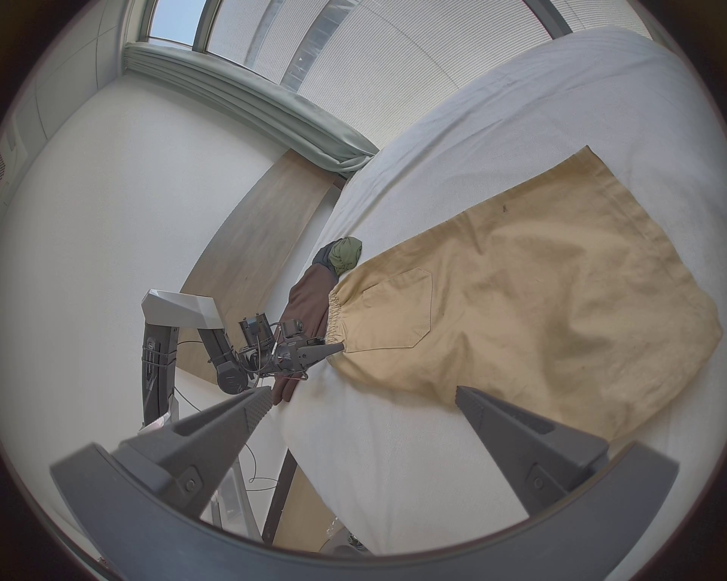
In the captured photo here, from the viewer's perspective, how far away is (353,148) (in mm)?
1081

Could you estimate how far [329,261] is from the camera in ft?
1.902

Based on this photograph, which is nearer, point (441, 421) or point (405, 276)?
point (441, 421)

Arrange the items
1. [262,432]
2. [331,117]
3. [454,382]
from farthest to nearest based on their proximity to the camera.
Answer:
[331,117]
[262,432]
[454,382]

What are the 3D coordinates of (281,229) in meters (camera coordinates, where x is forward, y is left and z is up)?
(1.016, 0.454, 0.346)

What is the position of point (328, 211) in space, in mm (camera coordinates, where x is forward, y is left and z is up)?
(1283, 238, 551)

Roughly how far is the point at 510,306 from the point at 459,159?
35.4 cm

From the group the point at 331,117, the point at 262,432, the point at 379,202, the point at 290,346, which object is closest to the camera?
the point at 290,346

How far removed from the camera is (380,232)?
48.5cm

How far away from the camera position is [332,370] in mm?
368

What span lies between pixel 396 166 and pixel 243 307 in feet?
2.935

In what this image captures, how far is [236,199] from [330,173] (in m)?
0.668

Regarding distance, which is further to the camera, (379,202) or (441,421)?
(379,202)

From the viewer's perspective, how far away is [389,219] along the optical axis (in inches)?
18.90

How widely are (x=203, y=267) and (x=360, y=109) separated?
125.3cm

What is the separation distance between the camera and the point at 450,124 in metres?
0.455

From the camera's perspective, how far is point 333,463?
0.790ft

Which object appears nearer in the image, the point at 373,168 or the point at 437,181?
the point at 437,181

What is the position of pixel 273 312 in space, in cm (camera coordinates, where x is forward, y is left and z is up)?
(93.6, 45.4, -10.6)

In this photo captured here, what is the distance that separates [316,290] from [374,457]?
1.404ft

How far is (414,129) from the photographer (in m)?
0.753

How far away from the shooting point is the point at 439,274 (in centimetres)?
25.4

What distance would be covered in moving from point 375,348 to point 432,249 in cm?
16.3
